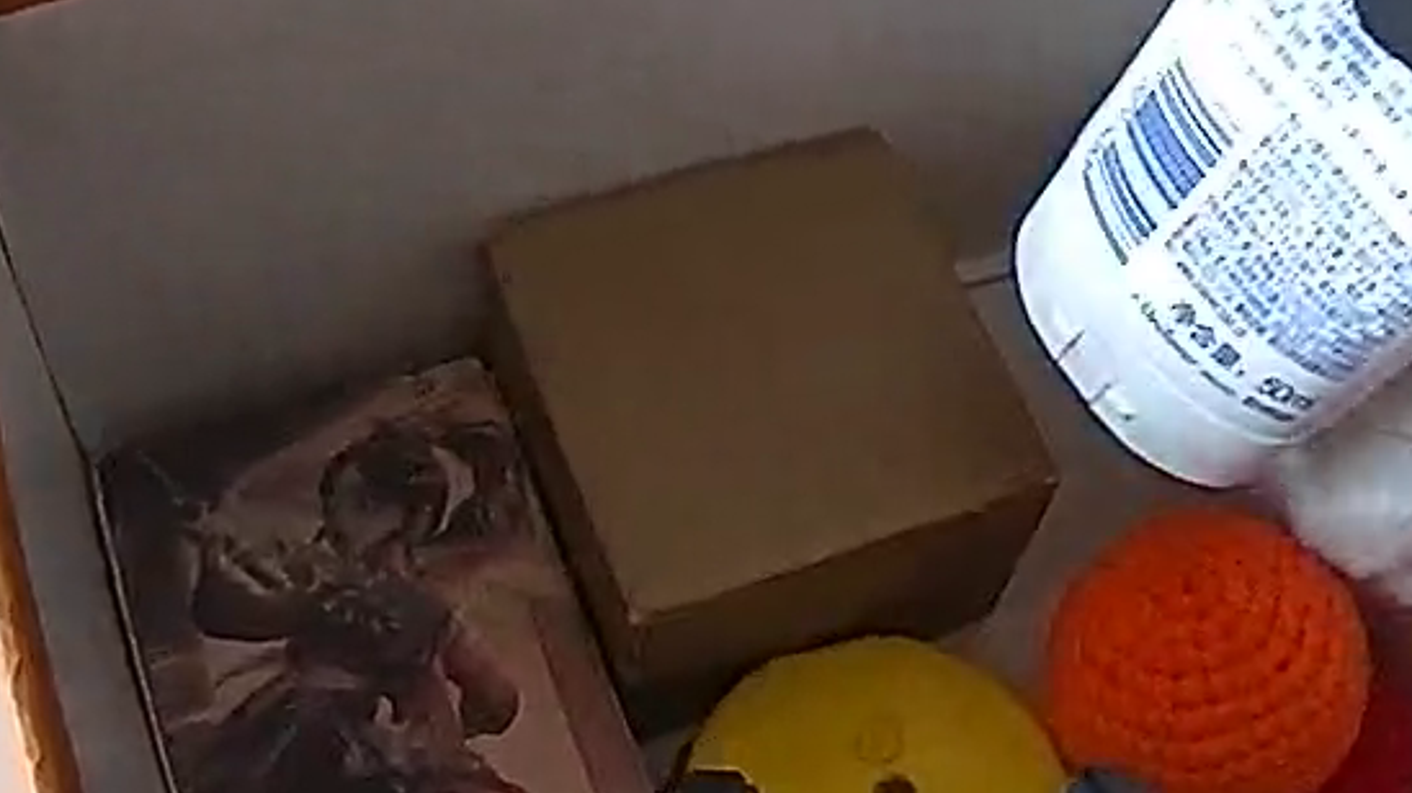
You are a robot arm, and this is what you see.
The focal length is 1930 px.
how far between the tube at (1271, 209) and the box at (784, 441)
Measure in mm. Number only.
74

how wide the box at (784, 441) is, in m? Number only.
0.060

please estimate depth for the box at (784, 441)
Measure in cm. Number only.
23.6

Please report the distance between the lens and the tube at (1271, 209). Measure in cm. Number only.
19.0

